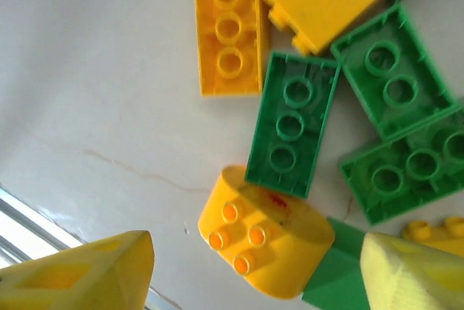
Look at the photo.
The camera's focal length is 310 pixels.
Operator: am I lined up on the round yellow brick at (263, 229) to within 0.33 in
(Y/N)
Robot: N
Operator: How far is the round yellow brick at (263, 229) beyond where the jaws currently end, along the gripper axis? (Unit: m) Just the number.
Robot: 0.029
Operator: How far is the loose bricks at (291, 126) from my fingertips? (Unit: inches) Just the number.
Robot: 2.6
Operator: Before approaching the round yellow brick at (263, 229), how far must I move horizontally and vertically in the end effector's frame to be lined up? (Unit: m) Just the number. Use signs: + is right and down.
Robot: [0.002, 0.021]
